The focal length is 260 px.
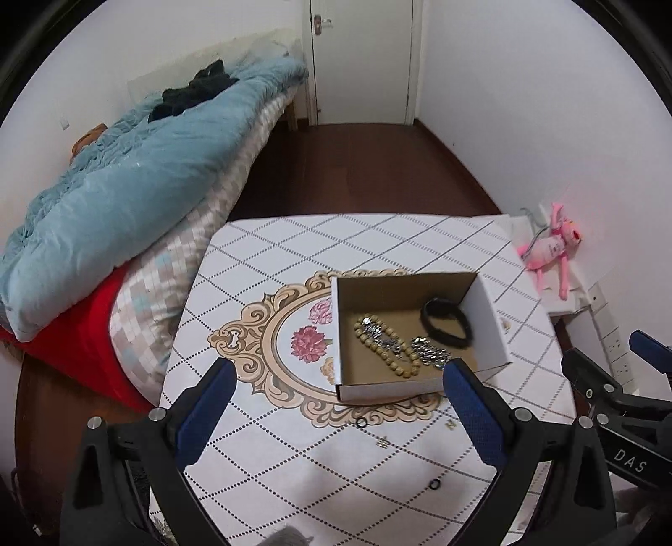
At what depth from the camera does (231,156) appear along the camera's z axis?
53.2 cm

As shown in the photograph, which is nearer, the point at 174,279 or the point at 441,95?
the point at 174,279

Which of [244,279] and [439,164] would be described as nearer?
[244,279]

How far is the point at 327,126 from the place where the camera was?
1884 mm

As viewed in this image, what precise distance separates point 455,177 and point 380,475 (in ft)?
5.242

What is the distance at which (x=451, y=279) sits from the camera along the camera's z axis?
0.283 m

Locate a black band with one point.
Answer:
(447, 324)

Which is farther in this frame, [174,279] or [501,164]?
[501,164]

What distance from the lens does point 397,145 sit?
162.0 cm

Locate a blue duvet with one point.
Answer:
[125,180]

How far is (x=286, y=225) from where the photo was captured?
1.410 feet

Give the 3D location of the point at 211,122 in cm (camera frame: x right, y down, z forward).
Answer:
(-31.8, -40.6, 49.2)

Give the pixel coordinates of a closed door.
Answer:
(360, 58)

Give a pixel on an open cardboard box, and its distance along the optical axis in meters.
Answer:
[489, 318], 0.248 meters

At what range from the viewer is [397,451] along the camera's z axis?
0.733 feet

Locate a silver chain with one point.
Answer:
[428, 351]

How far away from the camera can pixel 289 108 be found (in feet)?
5.476

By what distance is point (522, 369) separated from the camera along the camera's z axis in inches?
10.40

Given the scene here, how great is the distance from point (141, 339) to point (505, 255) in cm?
60.5

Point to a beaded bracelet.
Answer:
(380, 349)

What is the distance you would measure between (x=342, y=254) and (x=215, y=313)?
0.204 m

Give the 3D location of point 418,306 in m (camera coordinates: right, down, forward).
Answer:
(0.104, 0.028, 0.319)

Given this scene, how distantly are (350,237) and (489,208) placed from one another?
109.6 centimetres
